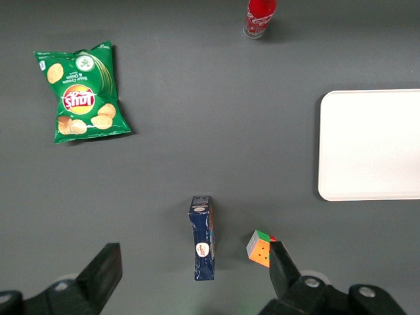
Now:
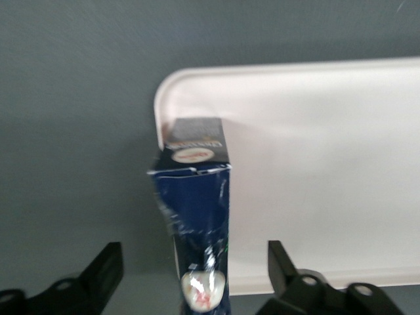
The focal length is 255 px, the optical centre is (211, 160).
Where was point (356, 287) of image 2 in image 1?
on the gripper
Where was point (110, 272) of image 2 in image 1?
on the gripper
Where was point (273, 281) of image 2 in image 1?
on the gripper
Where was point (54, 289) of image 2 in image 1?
on the gripper
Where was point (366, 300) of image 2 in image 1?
on the gripper
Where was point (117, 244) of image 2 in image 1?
on the gripper
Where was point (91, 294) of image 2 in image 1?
on the gripper
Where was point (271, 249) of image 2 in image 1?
on the gripper
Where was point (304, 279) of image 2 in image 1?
on the gripper
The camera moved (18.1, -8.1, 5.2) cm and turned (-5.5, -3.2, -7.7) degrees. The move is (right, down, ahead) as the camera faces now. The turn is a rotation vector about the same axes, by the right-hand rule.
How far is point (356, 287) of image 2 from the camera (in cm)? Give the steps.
Match in image 1: it moves with the camera, so can't triangulate
Depth by eye ≈ 9.6 cm
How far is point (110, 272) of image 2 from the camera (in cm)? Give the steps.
Match in image 1: it moves with the camera, so can't triangulate
Depth by eye ≈ 13.2 cm
